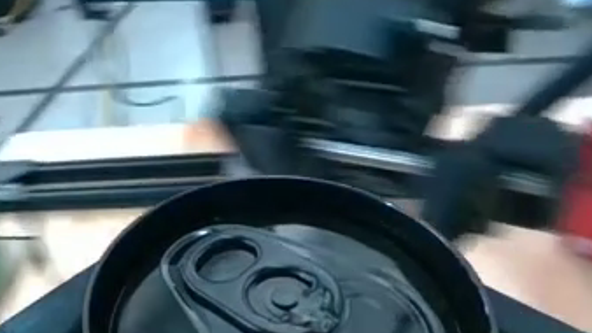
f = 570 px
Range to point (163,53)?
(A) 323.7 centimeters (B) 163.5 centimeters
Answer:
A
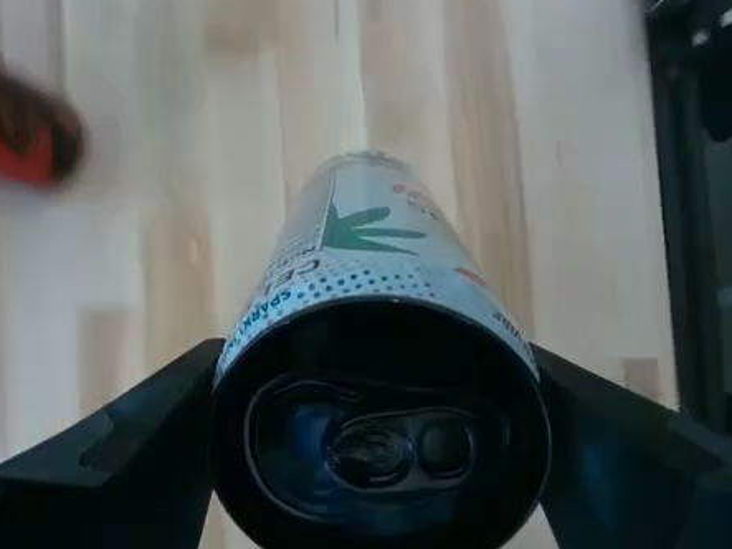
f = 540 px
Range to the white canned beverage at (374,283)?
(A) 75.9 centimeters (B) 35.8 centimeters (C) 8.0 centimeters (D) 16.9 centimeters
Answer:
C
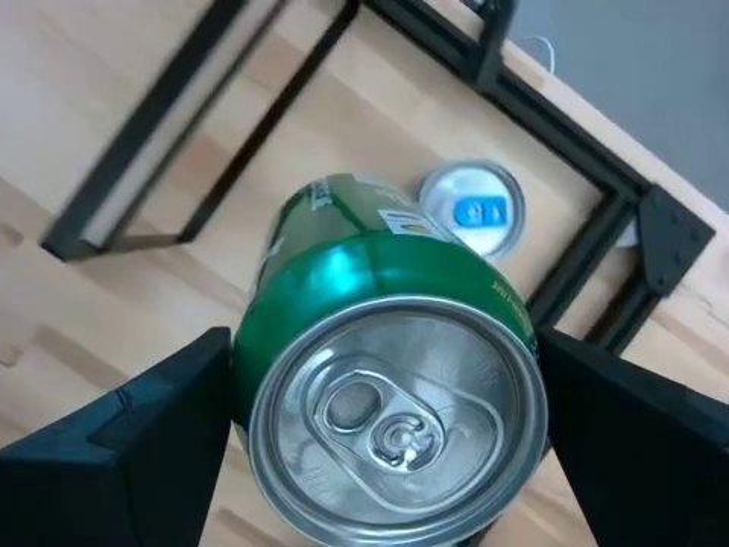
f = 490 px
Range to the blue can at (473,208)?
(A) 33.3 centimeters (B) 71.0 centimeters (C) 15.6 centimeters
Answer:
A
